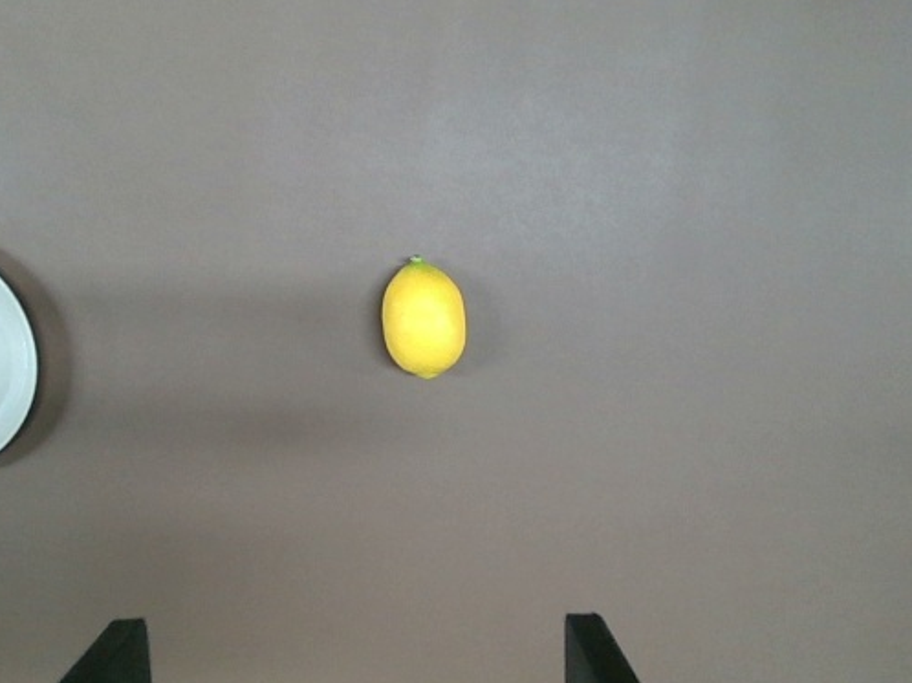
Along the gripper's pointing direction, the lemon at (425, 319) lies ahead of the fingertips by 363 mm.
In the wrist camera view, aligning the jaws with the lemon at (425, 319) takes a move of 29 mm to the right and 53 mm up.
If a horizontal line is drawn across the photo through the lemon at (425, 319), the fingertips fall below it.
